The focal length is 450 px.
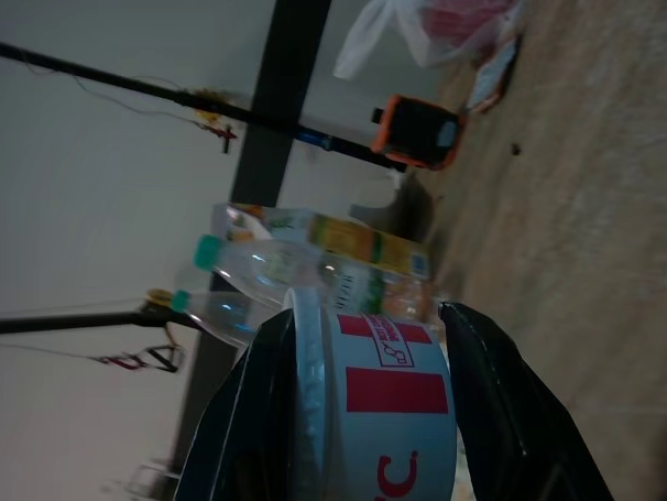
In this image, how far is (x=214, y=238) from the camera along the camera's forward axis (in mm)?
337

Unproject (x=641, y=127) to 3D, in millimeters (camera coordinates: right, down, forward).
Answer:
(121, -49, 171)

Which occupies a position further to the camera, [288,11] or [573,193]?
[288,11]

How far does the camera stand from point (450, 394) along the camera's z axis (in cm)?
9.4

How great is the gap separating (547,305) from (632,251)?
0.054 m

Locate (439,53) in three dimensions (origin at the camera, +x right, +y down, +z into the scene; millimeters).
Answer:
(101, -187, 412)

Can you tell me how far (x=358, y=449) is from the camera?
8.2 centimetres

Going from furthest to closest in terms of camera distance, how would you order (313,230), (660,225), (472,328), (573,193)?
(313,230) → (573,193) → (660,225) → (472,328)

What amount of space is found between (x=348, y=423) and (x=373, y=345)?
0.061 ft

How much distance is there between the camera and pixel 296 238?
0.329 meters

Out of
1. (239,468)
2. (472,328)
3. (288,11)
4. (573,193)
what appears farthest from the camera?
(288,11)

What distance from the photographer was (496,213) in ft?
0.988

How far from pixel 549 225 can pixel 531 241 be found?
0.72 inches

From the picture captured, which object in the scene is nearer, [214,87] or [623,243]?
[623,243]

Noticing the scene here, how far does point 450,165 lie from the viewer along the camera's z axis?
460mm

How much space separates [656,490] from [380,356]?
9.2cm

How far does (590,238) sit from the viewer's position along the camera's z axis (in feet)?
0.603

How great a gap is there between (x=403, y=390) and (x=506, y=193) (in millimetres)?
238

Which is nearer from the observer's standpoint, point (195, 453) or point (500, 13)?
point (195, 453)

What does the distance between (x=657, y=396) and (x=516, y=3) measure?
35.8cm

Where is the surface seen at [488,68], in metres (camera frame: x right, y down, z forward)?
(0.136, -0.160, 0.382)

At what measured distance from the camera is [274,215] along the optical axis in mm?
355

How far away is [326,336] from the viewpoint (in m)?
0.093
